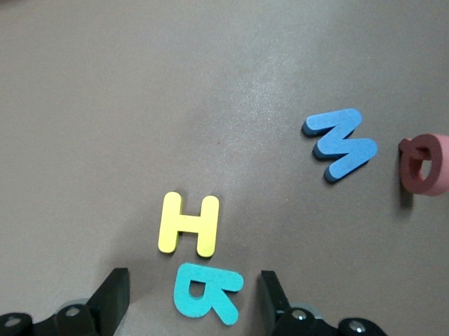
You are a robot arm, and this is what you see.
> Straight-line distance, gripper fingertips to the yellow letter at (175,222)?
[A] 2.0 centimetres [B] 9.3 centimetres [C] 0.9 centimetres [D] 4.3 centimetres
D
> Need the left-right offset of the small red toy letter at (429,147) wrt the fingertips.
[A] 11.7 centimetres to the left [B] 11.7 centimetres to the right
B
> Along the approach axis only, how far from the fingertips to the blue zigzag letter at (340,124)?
0.6 centimetres
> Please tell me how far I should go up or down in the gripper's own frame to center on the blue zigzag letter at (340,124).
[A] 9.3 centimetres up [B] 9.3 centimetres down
A
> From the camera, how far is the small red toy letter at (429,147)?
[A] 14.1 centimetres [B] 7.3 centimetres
A
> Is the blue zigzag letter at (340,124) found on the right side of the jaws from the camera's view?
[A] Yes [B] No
A
